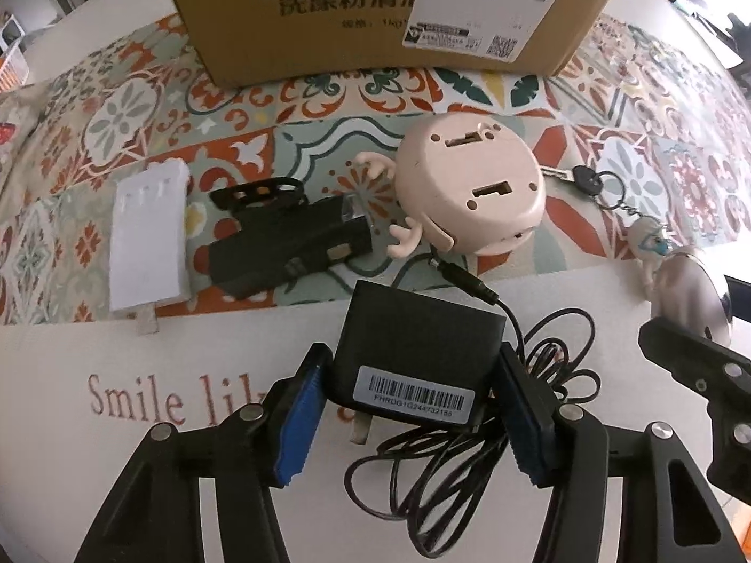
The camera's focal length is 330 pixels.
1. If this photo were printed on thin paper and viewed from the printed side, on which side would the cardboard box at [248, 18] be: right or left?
Left.
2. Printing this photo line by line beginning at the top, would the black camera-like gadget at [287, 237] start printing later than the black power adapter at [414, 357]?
No.
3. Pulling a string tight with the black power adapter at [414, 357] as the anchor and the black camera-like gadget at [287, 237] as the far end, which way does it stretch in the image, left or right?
Left.
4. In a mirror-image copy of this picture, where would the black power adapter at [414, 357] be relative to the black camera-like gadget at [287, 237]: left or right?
Left.
